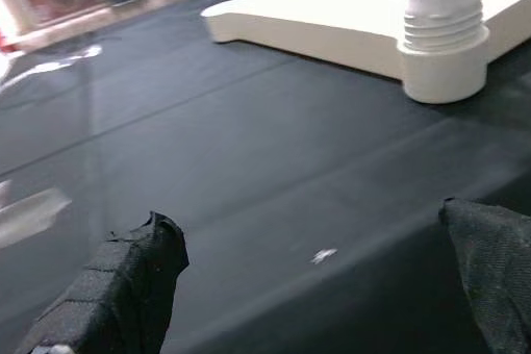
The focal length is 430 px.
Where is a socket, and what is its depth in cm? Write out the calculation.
Position in the image: (445, 66)
Opposite edges: (404, 17), (482, 17)
Span in the image = 482 − 404 = 78 px
Actual span ≈ 4.3 cm
Depth = focal length × actual span ÷ span in the image = 430 × 4.3 ÷ 78 = 23.7 cm
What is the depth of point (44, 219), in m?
0.274
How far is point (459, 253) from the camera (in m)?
0.097
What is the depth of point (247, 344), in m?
0.167
